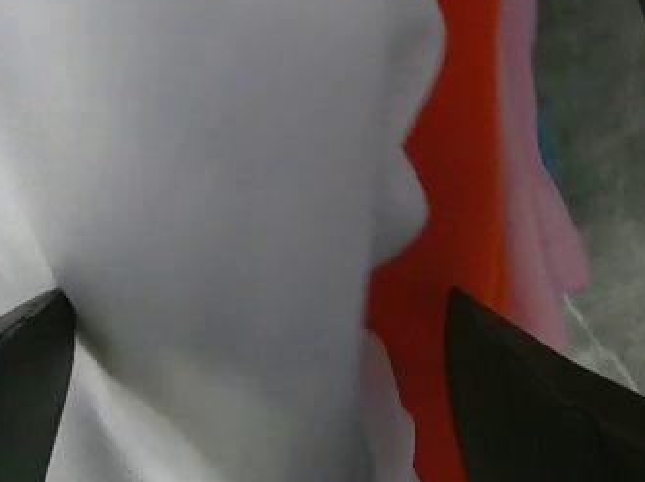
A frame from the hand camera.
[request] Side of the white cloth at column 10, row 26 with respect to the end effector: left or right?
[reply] left
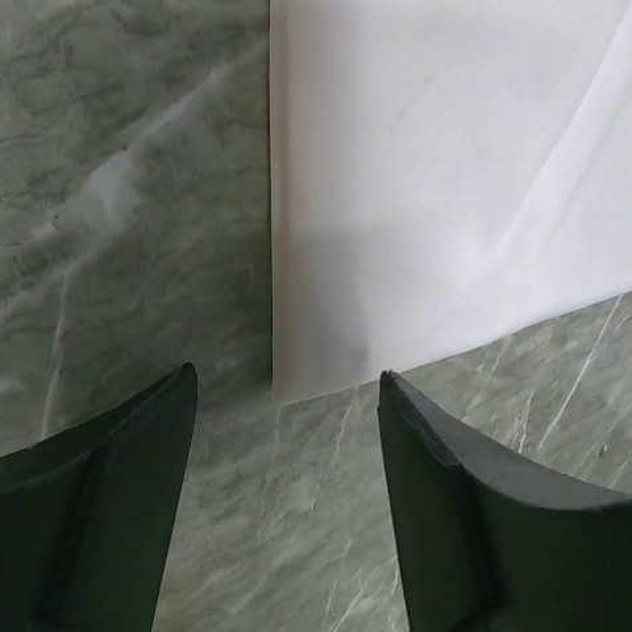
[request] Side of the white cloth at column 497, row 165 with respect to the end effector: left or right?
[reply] right
